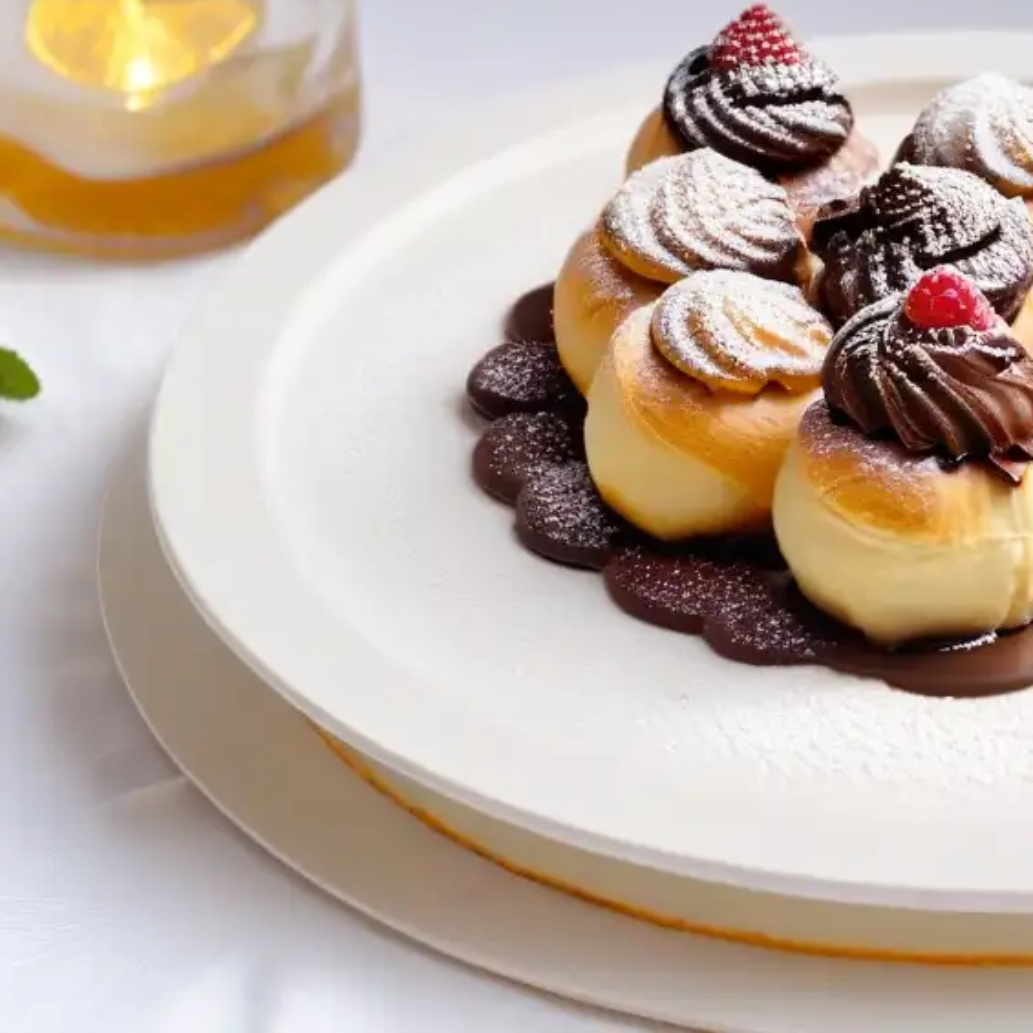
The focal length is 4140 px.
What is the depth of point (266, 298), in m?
0.869
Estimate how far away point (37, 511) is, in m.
0.865
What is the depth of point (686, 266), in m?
0.813
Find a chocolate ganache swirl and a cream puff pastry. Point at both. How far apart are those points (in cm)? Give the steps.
Chocolate ganache swirl: pixel (924, 240), depth ~ 79.7 cm
Cream puff pastry: pixel (935, 474), depth ~ 75.0 cm
Offset across the image ~ 4.3 cm
Depth offset = 79.7 - 75.0 = 4.7 cm
Straight-line distance = sqrt(offset across the image**2 + depth offset**2) = sqrt(4.3**2 + 4.7**2) = 6.4 cm
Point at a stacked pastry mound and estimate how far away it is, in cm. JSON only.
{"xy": [993, 324], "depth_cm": 75.7}
